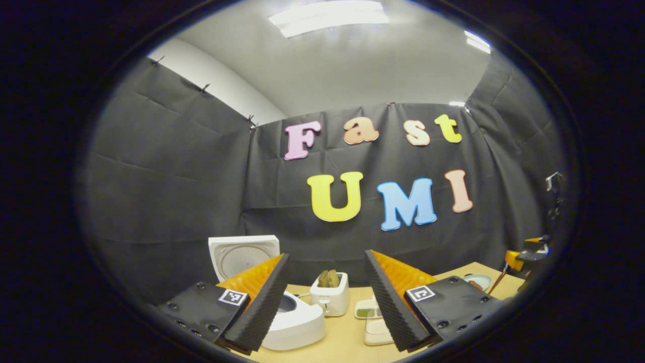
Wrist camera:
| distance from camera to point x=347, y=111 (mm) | 1216 |
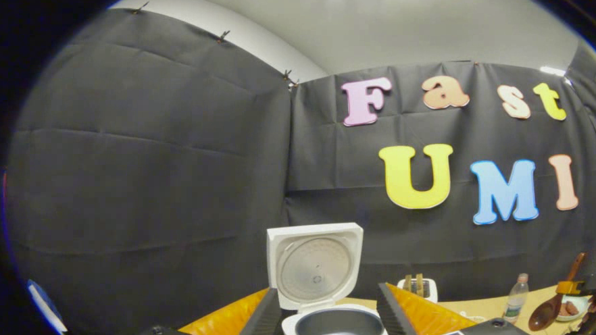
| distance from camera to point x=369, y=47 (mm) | 2567 |
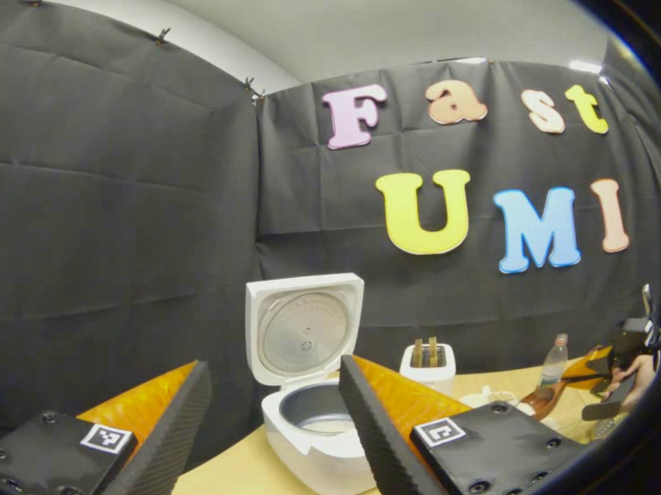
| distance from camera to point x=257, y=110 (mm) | 1430 |
